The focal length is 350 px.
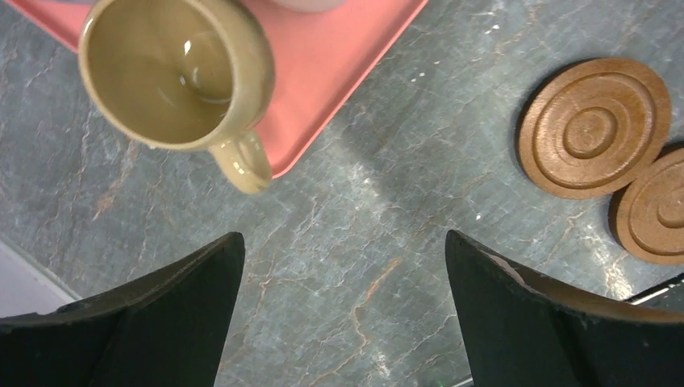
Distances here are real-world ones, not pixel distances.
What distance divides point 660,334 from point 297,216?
280mm

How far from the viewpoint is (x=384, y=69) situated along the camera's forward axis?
0.869 ft

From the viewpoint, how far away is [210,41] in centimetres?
25.8

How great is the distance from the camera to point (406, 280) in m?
0.33

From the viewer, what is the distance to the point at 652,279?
12.74 inches

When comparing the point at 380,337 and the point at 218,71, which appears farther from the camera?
the point at 380,337

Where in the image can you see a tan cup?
(178, 72)

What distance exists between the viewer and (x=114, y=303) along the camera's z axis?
0.246 feet

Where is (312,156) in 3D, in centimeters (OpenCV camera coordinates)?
(-2.9, -3.2, 29.2)

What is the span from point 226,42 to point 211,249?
114 millimetres

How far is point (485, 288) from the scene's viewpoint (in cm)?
10.5

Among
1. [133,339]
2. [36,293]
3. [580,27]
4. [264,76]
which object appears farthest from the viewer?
[36,293]

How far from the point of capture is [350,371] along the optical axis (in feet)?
1.25

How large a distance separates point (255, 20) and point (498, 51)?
0.17m

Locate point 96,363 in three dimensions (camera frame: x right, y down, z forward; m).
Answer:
(-0.045, 0.030, 0.061)

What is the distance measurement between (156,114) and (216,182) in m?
0.09

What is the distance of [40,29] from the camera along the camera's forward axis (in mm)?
263

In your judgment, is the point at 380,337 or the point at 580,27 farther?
the point at 380,337
